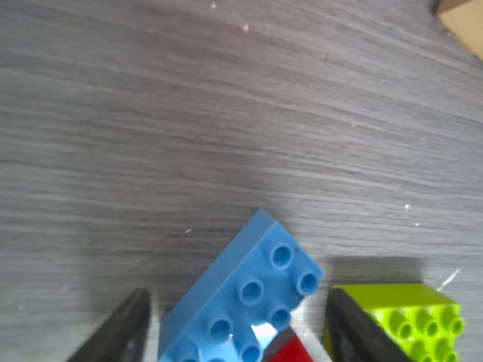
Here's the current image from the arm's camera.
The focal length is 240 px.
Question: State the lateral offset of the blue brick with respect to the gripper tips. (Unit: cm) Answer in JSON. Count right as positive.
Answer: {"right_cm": -0.1}

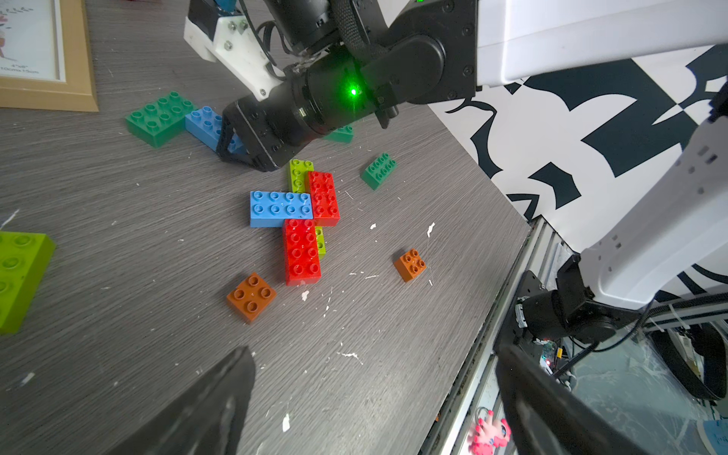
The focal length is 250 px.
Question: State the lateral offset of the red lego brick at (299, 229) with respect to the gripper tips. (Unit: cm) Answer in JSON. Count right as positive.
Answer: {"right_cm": -7.7}

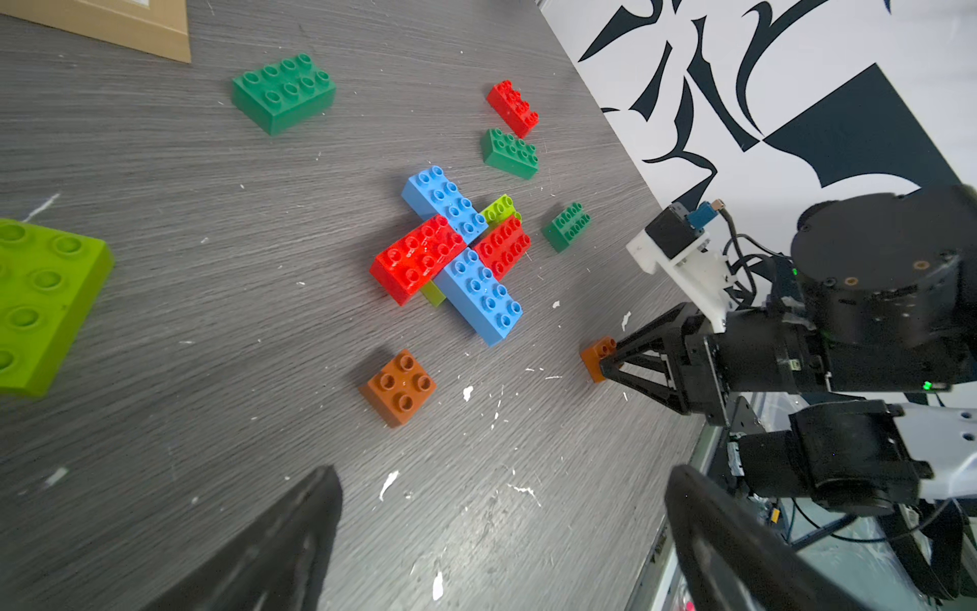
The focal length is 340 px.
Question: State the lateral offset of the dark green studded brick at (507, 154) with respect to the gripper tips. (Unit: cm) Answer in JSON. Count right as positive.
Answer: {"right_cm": 1.1}

